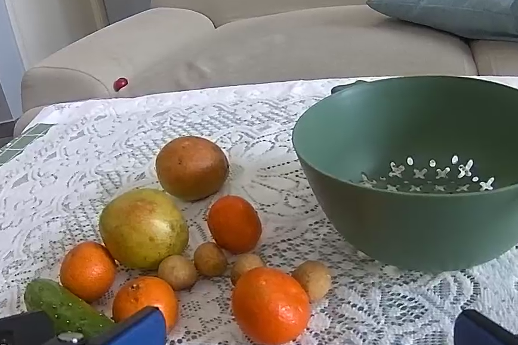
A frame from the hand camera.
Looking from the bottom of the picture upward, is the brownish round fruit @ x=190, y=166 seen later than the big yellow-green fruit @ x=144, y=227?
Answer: Yes
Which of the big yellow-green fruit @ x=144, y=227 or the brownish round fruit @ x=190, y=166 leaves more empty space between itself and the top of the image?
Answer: The big yellow-green fruit
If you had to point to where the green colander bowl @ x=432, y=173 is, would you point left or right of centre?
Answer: Right
